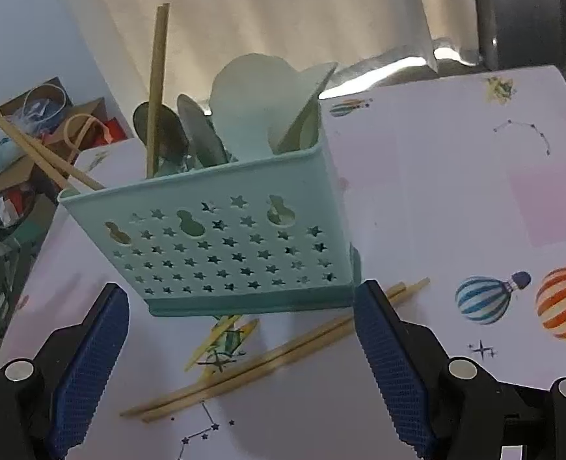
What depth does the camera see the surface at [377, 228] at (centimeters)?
34.1 cm
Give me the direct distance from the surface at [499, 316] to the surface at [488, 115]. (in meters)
0.245 m
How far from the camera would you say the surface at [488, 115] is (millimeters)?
393 mm
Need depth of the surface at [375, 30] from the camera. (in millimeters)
1354 mm
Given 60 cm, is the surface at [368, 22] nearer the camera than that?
no
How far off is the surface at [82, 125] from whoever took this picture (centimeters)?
112.1 cm
